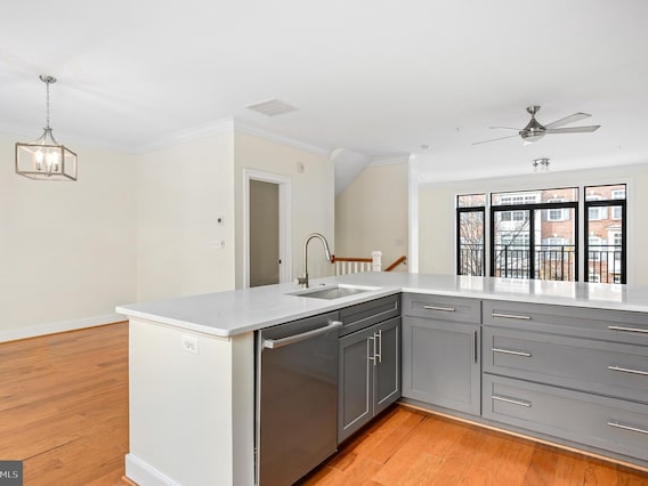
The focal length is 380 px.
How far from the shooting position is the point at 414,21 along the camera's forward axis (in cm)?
248

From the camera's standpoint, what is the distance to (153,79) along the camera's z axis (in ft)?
10.7

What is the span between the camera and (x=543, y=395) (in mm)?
2333

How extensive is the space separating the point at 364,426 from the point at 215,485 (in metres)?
1.17

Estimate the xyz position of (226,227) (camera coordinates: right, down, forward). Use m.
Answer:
(-1.19, -0.19, 4.62)

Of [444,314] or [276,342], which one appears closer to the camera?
[276,342]

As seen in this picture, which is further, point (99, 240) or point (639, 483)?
point (99, 240)

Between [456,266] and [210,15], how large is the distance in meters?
8.57

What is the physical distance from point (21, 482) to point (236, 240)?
300 centimetres

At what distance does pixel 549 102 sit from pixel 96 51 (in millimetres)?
4159

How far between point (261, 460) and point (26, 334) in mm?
4524

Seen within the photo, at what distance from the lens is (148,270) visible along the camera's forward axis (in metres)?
5.61

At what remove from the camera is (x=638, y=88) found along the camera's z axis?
3.71m

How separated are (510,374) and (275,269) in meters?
3.61

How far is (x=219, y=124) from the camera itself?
454 centimetres

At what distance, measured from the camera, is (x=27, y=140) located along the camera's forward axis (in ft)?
15.2

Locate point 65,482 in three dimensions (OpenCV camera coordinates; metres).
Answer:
(-1.31, 1.21, 1.89)

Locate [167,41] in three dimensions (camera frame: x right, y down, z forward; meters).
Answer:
(-1.10, -1.41, 2.65)

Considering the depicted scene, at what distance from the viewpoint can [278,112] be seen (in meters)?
4.19

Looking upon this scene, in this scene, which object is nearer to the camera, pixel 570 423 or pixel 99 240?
pixel 570 423

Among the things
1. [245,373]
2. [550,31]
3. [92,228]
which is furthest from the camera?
[92,228]

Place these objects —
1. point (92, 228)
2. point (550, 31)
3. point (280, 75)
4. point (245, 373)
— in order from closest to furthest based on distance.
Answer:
1. point (245, 373)
2. point (550, 31)
3. point (280, 75)
4. point (92, 228)

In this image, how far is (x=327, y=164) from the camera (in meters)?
6.17
